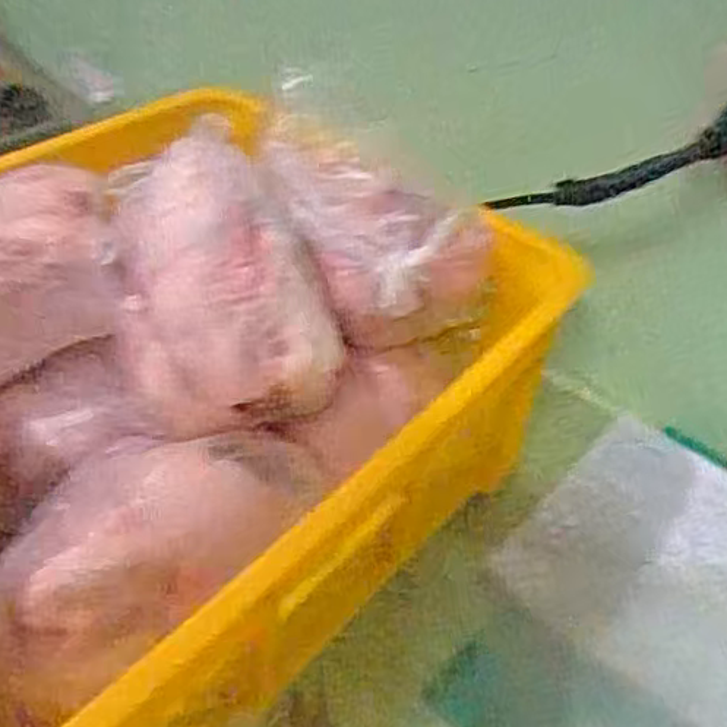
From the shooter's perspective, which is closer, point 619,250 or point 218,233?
point 218,233

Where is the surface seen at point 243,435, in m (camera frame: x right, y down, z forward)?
(-0.063, 0.038, 0.461)

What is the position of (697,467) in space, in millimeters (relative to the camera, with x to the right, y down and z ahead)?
(242, 75, 637)

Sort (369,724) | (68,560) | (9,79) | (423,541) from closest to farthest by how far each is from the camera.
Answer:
(68,560) → (369,724) → (423,541) → (9,79)

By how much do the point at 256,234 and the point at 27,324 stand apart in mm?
130

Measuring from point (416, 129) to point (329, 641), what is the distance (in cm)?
35.6

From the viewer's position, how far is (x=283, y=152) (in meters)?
0.573

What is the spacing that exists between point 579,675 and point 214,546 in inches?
9.49

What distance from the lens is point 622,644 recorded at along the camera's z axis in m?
0.529

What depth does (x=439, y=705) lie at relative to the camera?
499mm

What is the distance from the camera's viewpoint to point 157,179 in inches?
19.36

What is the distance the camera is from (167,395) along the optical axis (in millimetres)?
467

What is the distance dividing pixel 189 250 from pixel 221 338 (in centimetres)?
5.3

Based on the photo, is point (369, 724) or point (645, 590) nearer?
point (369, 724)

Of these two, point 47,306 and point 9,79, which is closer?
point 47,306

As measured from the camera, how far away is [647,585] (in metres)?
0.562

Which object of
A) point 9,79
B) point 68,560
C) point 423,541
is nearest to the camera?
point 68,560

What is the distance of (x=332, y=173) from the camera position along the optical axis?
21.77 inches

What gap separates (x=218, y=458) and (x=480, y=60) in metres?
0.302

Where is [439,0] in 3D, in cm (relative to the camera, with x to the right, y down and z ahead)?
(4.3, -20.5, 49.3)

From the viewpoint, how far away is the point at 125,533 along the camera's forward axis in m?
0.407

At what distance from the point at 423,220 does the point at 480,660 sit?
10.31 inches

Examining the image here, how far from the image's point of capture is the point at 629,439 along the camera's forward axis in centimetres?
64.2
